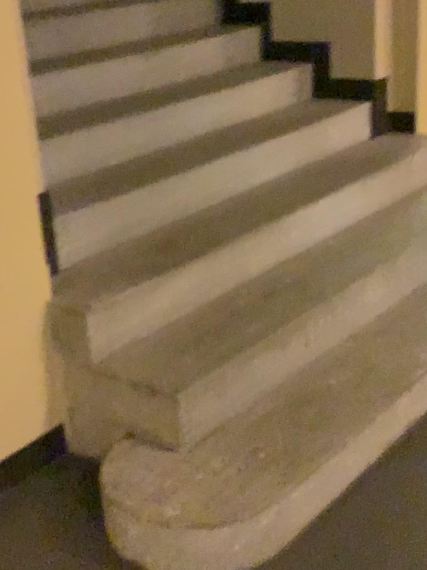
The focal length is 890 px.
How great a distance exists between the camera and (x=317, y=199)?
3264 millimetres

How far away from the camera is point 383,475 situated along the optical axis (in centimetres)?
237

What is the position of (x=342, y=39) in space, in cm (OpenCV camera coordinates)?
(56, -108, 384)

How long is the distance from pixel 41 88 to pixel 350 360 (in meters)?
1.58

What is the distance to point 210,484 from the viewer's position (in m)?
2.11

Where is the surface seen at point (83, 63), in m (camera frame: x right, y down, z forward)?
(-0.54, -0.92, 3.61)

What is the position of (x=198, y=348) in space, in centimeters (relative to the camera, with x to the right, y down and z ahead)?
(-4, 17, 246)

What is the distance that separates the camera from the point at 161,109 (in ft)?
11.4

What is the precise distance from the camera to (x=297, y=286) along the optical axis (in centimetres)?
282

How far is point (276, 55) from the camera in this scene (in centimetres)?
395

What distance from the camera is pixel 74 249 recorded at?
2632 mm

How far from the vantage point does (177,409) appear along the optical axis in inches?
88.5

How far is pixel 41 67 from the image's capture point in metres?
3.57

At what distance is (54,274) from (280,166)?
1202 mm

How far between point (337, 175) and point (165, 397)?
159 cm
